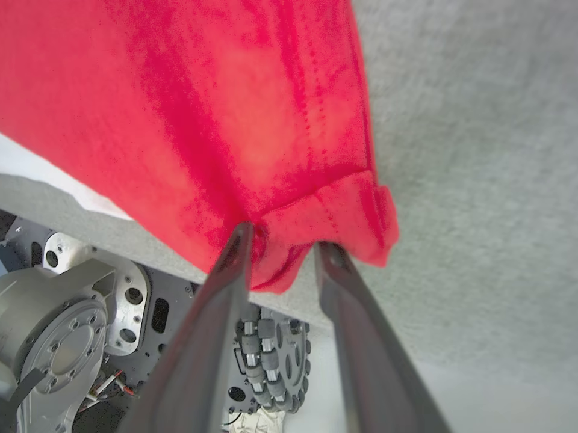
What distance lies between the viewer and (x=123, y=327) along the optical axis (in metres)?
0.392

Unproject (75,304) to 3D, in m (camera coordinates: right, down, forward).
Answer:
(-0.234, 0.097, 0.309)

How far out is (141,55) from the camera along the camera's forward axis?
0.340ft

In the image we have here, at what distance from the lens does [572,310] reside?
0.105 meters

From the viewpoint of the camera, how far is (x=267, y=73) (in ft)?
0.319

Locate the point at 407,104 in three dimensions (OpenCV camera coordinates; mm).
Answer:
(38, -36, 96)

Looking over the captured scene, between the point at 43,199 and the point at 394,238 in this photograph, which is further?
the point at 43,199

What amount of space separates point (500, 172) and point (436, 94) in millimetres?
33

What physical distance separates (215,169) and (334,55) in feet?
0.193

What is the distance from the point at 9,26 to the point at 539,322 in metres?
0.241

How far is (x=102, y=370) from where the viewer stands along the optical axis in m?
0.433

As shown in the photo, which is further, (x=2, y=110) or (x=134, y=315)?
(x=134, y=315)

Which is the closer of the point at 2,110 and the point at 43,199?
the point at 2,110

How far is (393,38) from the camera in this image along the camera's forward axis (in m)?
0.090

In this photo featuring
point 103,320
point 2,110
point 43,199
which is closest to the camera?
point 2,110

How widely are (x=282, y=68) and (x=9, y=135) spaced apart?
0.138 m

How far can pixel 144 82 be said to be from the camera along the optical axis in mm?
107

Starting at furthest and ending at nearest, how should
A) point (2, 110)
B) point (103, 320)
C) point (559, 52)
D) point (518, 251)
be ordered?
point (103, 320), point (2, 110), point (518, 251), point (559, 52)

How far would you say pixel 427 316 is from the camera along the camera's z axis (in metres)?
0.120

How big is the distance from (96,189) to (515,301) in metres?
0.181

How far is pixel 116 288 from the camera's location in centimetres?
38.5

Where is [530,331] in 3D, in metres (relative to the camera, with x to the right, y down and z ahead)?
(0.092, 0.044, 0.113)

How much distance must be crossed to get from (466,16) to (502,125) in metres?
0.034
